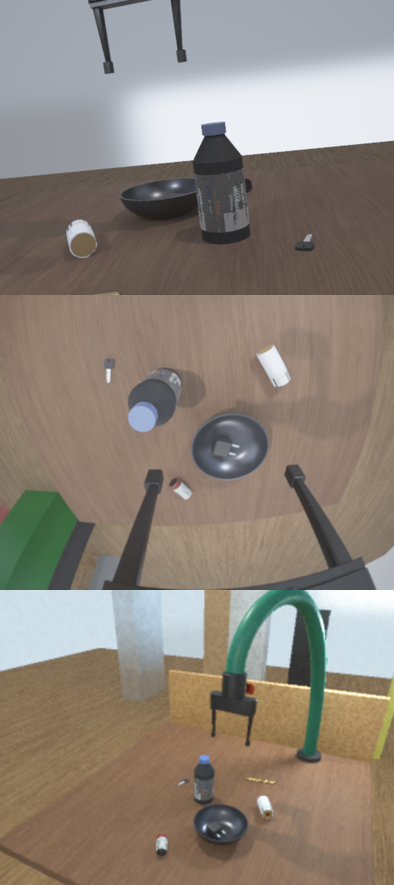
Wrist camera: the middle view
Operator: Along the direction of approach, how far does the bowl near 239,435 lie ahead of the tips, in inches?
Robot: 8.6 in.
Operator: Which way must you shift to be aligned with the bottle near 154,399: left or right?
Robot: Left.
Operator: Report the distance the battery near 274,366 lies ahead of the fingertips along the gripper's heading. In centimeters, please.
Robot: 18.8 cm.
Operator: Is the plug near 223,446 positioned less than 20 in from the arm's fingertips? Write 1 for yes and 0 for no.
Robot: 1
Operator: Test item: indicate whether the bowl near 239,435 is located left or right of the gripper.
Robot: Right.
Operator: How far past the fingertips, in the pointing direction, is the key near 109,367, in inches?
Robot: 8.6 in.
